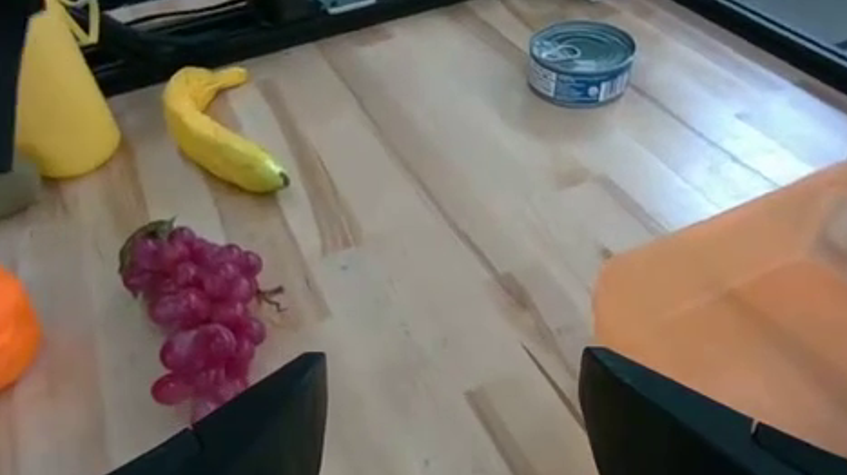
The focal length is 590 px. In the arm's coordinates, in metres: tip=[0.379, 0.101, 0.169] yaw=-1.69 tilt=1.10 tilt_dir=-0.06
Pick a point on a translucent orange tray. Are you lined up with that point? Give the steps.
Translucent orange tray: at (806, 305)
Where the gripper would land if it went straight down: below the picture
Error right in the picture ≈ 0.195 m
Error up in the picture ≈ 0.154 m
Picture right, in the arm's axes = (cos(yaw), sin(yaw)) = (cos(-1.69), sin(-1.69)) = (-0.119, -0.993)
Picture up, in the arm's axes = (-sin(yaw), cos(yaw)) = (0.993, -0.119)
Move = error right × picture right + error up × picture up = 0.195 × (-0.119, -0.993) + 0.154 × (0.993, -0.119) = (0.130, -0.212) m
Target = tip + move = (0.379, 0.101) + (0.130, -0.212) = (0.509, -0.111) m
Length of the move = √(0.130² + (-0.212)²) = 0.249 m
Lined up (within 0.02 m)? 0.249 ≥ 0.02, so no
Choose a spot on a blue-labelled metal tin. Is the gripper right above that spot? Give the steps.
Blue-labelled metal tin: at (581, 49)
Where the gripper would land if it went straight down: below the picture
Error right in the picture ≈ 0.112 m
Error up in the picture ≈ 0.402 m
Picture right, in the arm's axes = (cos(yaw), sin(yaw)) = (cos(-1.69), sin(-1.69)) = (-0.119, -0.993)
Picture up, in the arm's axes = (-sin(yaw), cos(yaw)) = (0.993, -0.119)
Move = error right × picture right + error up × picture up = 0.112 × (-0.119, -0.993) + 0.402 × (0.993, -0.119) = (0.386, -0.159) m
Target = tip + move = (0.379, 0.101) + (0.386, -0.159) = (0.765, -0.058) m
Length of the move = √(0.386² + (-0.159)²) = 0.417 m
Lined up (within 0.02 m)? 0.417 ≥ 0.02, so no
